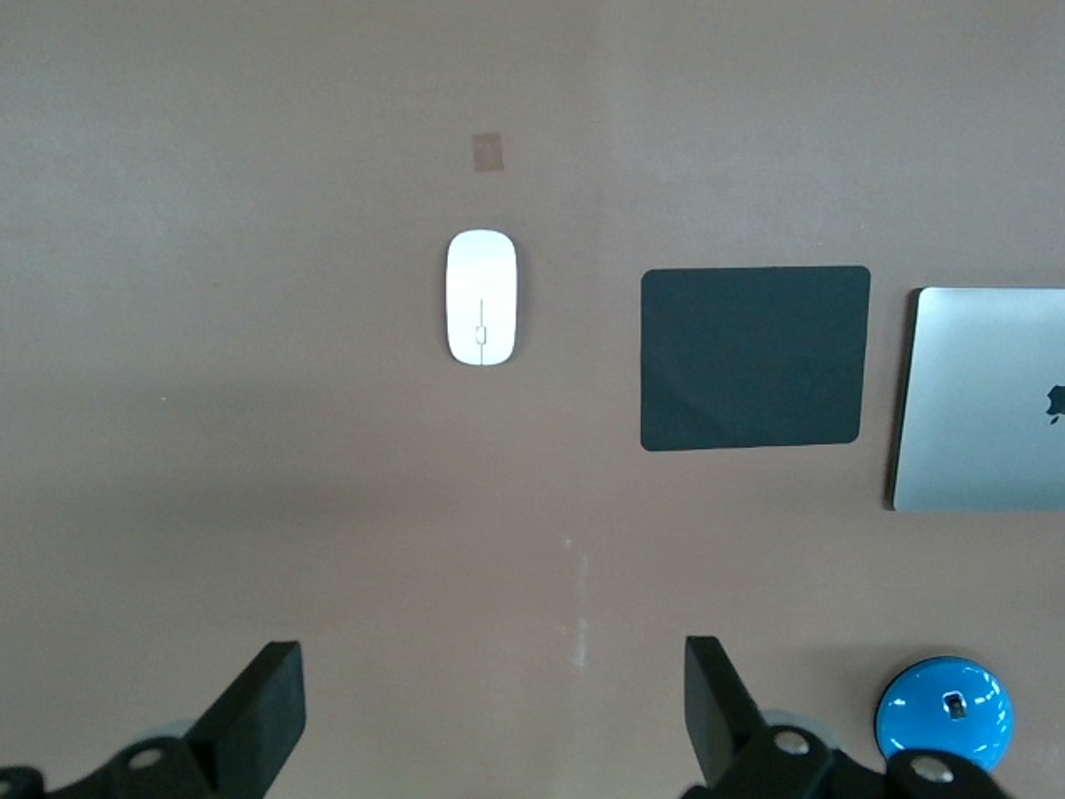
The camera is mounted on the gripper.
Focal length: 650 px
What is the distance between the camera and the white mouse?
It's about 21.4 inches away.

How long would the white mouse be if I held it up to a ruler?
That's around 4.5 inches.

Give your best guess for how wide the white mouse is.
Maybe 2.3 inches.

